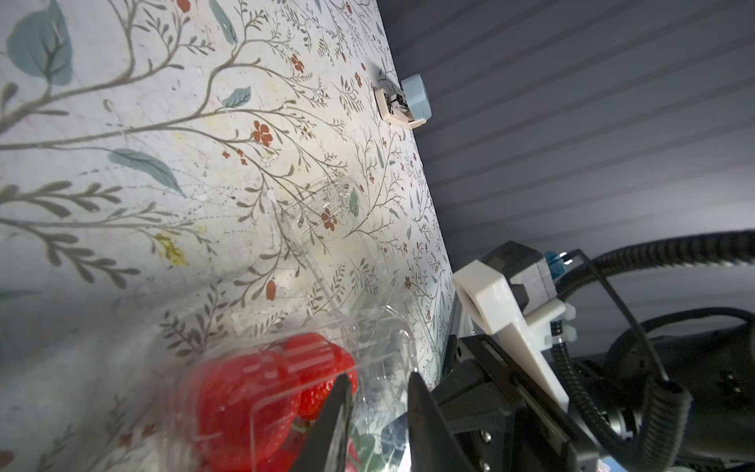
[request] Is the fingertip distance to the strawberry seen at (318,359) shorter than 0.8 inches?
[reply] Nope.
